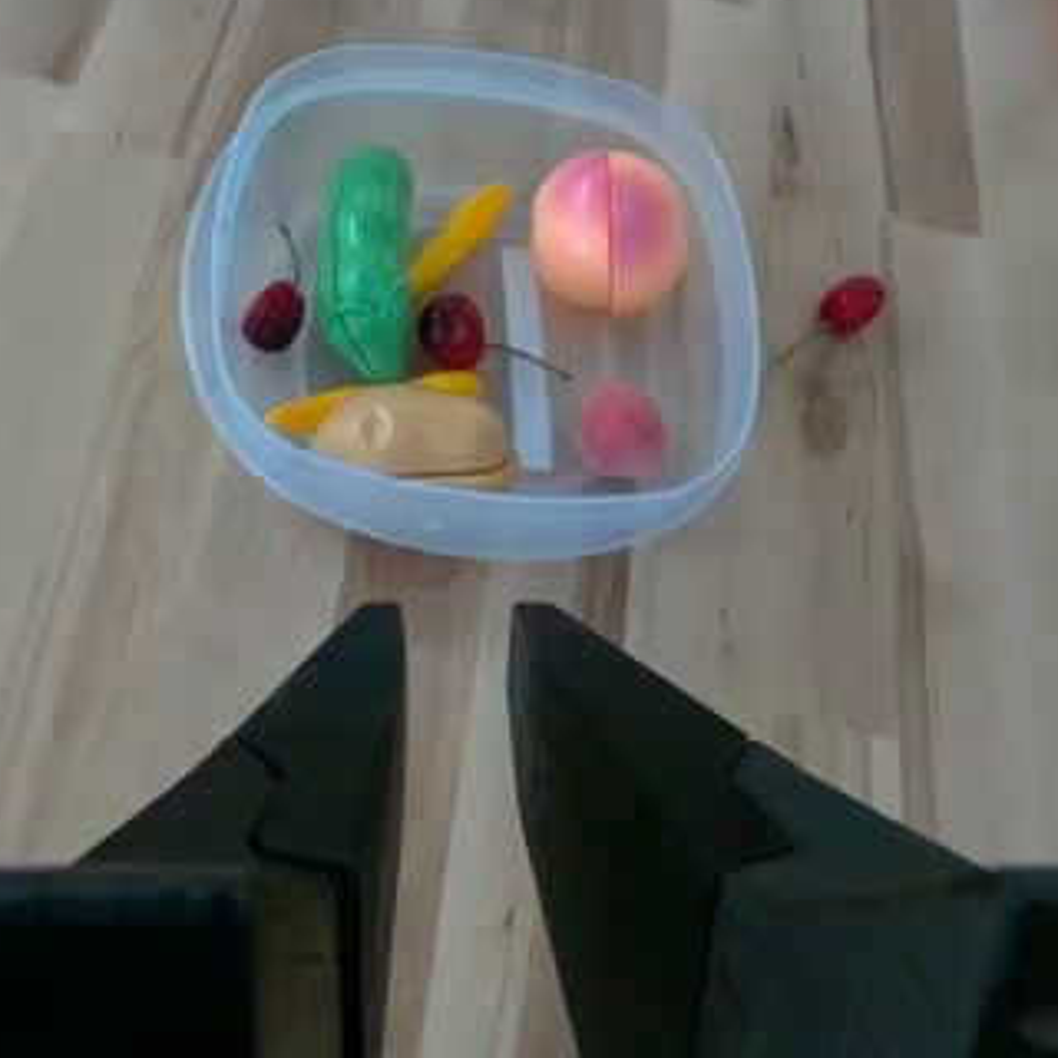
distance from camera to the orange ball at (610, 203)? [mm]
338 mm.
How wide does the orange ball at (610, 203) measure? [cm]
4.9 cm.
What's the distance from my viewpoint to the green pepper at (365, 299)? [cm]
32.8 cm.
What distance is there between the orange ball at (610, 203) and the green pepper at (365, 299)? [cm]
8.4 cm.
